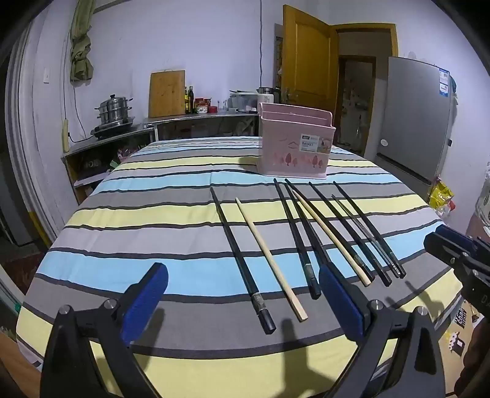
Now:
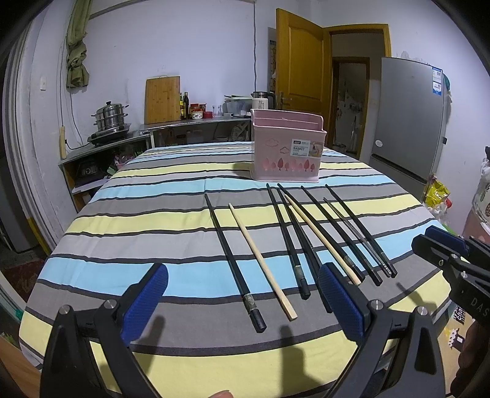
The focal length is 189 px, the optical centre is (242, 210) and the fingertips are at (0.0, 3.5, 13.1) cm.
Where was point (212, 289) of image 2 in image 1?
[218, 287]
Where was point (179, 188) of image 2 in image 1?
[184, 181]
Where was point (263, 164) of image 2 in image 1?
[271, 159]
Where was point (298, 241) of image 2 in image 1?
[307, 239]
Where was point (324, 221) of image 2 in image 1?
[333, 218]
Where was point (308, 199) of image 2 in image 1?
[316, 196]
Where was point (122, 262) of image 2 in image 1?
[123, 257]
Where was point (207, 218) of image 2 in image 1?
[213, 212]
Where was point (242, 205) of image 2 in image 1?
[249, 200]
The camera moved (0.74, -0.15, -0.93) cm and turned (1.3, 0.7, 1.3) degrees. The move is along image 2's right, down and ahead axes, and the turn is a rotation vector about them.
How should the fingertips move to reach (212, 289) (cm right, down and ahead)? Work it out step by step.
Same point in image 1: (218, 287)
Lens distortion: small
Corrected for the turn = (218, 287) rotated by (-1.3, -0.7, -1.3) degrees = (217, 293)
Parallax in x = 217 − 212 = 5 px, too small to triangulate
Depth ≈ 16.5 cm
Right of the camera ≈ -2.8 cm
Down from the camera ≈ 7.5 cm
Offset = (right, down, depth) − fingertips = (-2.8, 7.5, 16.5) − (0.0, 3.5, 13.1) = (-2.8, 4.0, 3.4) cm
Between the fingers? no
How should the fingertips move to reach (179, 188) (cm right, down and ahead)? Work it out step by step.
Same point in image 1: (184, 181)
Lens distortion: small
Corrected for the turn = (184, 181) rotated by (-1.3, -0.7, -1.3) degrees = (181, 187)
Parallax in x = 181 − 179 = 2 px, too small to triangulate
Depth ≈ 33.4 cm
Right of the camera ≈ -11.7 cm
Down from the camera ≈ -4.1 cm
Offset = (right, down, depth) − fingertips = (-11.7, -4.1, 33.4) − (0.0, 3.5, 13.1) = (-11.7, -7.6, 20.3) cm
Between the fingers? no
